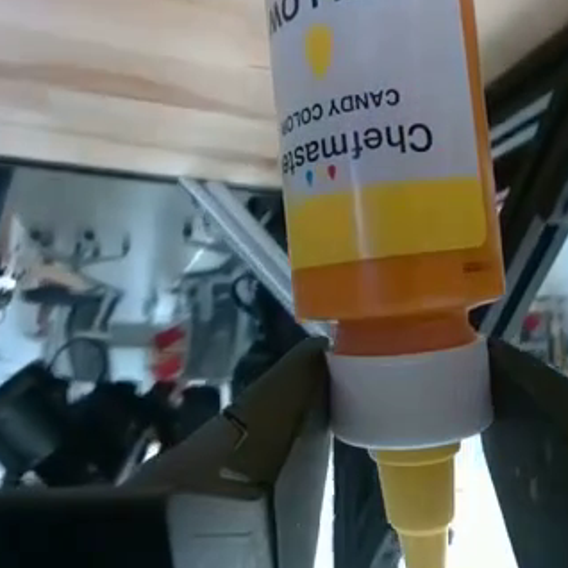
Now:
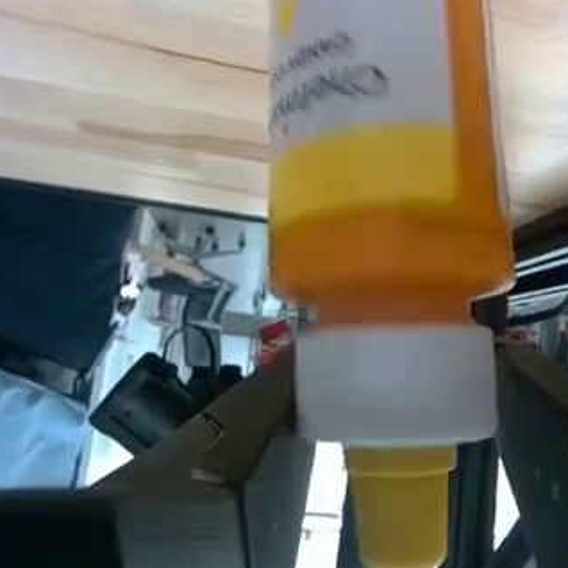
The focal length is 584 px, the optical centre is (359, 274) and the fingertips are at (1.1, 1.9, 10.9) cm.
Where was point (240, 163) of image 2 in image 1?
[107, 102]
